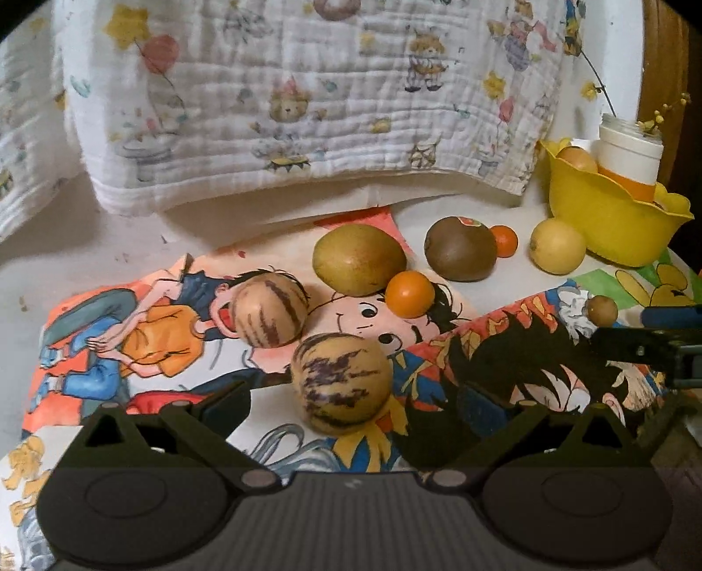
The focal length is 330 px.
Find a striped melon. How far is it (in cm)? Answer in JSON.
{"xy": [342, 373], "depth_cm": 14.5}
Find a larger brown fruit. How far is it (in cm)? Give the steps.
Pixel: (356, 258)
Opposite edges: (332, 230), (383, 288)
Apparent size = sqrt((383 - 332)**2 + (288 - 230)**2) = 77 px
Physical size ~ 5.7 cm
Distance from the camera = focal length * physical size / apparent size = 330 * 5.7 / 77 = 24.4 cm
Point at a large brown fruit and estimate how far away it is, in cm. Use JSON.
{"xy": [459, 246], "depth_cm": 24.6}
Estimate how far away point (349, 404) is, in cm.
14.1
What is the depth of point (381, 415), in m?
0.177
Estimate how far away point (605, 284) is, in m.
0.266
